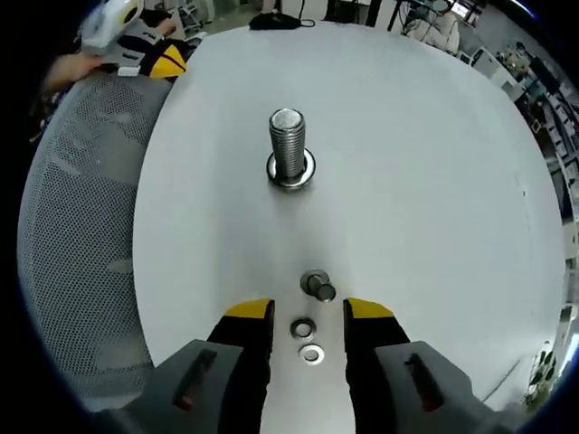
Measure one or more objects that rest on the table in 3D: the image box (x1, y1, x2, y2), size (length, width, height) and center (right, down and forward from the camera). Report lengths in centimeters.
1. silver metal bolt: [267, 108, 316, 190], [3.4, 2.5, 6.7], [0.0, -3.8, 11.9] cm

